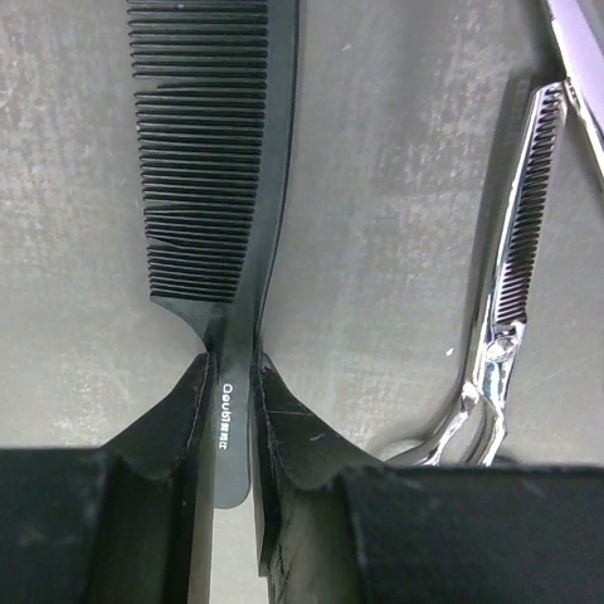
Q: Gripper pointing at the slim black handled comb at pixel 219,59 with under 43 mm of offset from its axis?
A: no
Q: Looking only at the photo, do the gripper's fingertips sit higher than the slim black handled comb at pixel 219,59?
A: No.
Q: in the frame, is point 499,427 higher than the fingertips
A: No.
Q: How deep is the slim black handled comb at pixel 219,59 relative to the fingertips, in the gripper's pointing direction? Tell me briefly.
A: 26 mm in the pointing direction.
